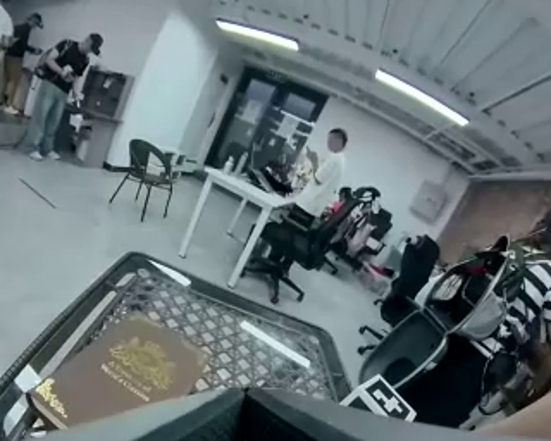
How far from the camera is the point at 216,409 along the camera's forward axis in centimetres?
7.6

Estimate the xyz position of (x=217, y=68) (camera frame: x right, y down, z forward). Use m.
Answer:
(-0.963, -2.783, 4.360)

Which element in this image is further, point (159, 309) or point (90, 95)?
point (90, 95)

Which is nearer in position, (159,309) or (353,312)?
(159,309)

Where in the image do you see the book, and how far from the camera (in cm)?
(130, 366), 27.5 cm

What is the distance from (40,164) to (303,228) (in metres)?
3.02

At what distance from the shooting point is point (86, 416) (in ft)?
0.60

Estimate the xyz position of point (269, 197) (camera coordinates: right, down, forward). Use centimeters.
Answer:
(-4.6, -18.5, 204.8)

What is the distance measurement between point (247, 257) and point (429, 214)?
417.9cm

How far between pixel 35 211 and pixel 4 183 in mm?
614

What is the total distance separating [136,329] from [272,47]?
15.884 ft

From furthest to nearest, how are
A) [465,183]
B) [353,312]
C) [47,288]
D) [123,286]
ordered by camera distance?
[465,183], [353,312], [47,288], [123,286]

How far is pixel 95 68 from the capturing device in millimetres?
3038

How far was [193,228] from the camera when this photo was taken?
1.99 meters

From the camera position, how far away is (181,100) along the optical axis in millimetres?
3953

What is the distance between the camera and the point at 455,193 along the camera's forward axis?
451.8cm

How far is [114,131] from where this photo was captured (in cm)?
313.3

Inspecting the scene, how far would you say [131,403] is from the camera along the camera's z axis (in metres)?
0.23
